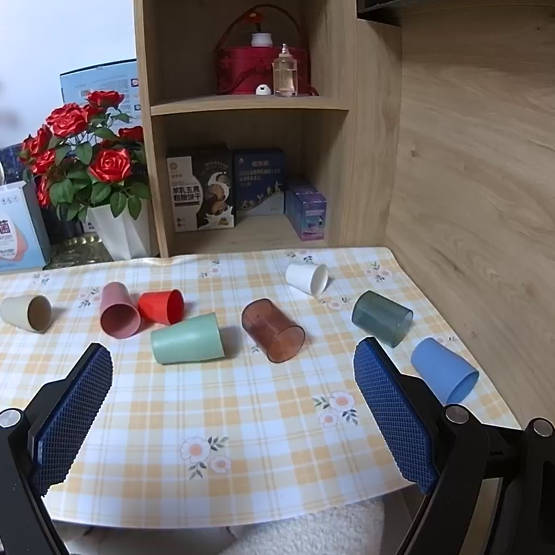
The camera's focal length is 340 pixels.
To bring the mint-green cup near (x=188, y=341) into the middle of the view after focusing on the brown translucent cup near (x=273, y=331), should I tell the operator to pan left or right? Left
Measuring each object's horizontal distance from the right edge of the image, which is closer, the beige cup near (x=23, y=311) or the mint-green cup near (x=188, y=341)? The mint-green cup
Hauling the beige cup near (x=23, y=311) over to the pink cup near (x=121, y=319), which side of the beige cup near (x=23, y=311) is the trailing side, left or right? Left
